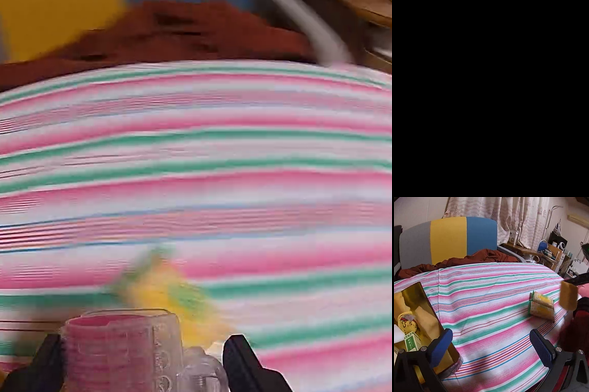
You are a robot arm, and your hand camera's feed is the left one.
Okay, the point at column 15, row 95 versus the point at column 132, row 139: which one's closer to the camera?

point at column 132, row 139

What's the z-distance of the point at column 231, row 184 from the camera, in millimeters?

312

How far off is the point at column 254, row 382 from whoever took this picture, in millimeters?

80

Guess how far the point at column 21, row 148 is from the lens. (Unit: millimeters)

346

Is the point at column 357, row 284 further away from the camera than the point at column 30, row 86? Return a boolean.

false

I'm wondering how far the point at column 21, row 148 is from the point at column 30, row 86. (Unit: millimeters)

143

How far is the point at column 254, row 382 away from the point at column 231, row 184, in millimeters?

241

